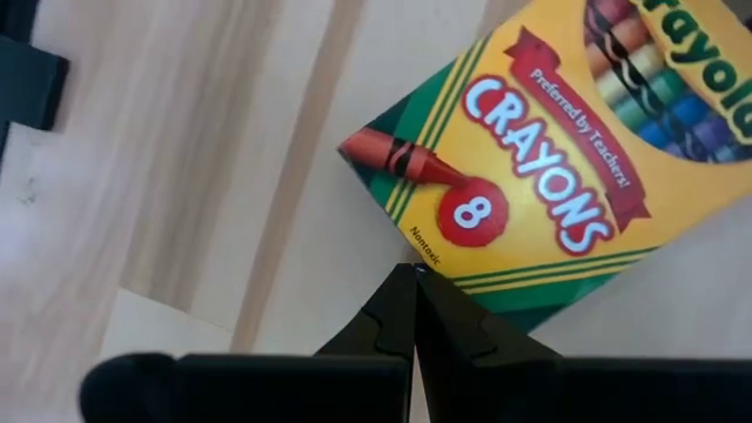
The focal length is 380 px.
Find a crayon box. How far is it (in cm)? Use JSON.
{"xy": [562, 150], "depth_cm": 9.5}
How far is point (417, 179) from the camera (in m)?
0.100
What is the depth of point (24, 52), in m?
0.124
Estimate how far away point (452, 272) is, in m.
0.101
